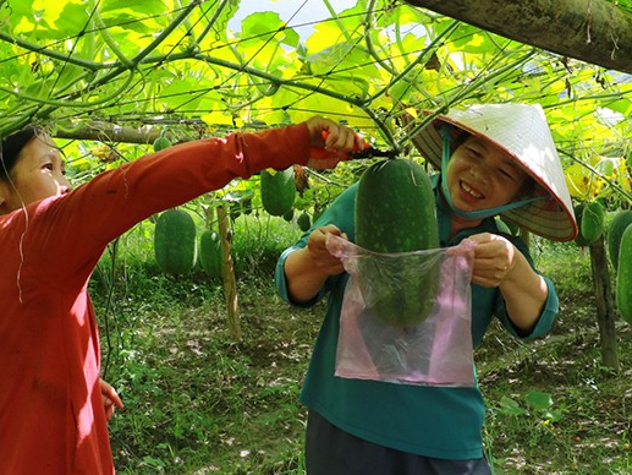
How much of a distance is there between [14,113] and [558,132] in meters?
2.52

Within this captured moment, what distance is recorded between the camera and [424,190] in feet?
4.72

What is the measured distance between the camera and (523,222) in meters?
1.88

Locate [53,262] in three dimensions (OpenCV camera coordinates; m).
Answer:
(-0.47, 0.05, 1.42)

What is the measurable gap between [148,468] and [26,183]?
300 cm

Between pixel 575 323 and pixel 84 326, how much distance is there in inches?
241

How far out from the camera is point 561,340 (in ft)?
20.7

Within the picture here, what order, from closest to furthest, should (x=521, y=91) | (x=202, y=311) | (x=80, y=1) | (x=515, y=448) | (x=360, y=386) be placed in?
(x=80, y=1)
(x=360, y=386)
(x=521, y=91)
(x=515, y=448)
(x=202, y=311)

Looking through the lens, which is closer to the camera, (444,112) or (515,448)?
(444,112)

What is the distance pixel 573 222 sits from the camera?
174 centimetres

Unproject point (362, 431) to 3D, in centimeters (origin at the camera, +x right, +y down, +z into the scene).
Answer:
(10, 42, 165)

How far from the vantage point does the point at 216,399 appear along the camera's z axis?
5413 mm

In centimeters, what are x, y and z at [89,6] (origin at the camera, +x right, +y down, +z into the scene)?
(-38, -39, 134)

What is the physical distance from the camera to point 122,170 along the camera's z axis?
1.35 meters

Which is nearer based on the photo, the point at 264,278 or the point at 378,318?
the point at 378,318

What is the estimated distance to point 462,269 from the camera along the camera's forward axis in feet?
4.78

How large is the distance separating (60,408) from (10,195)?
0.46 m

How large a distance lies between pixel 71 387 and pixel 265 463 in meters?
2.91

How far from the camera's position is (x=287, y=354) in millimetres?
6578

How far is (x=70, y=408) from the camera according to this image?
1491 millimetres

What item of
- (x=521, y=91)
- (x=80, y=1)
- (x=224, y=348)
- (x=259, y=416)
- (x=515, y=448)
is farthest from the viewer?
(x=224, y=348)

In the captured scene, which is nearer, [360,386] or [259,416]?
[360,386]

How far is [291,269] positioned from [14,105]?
66 centimetres
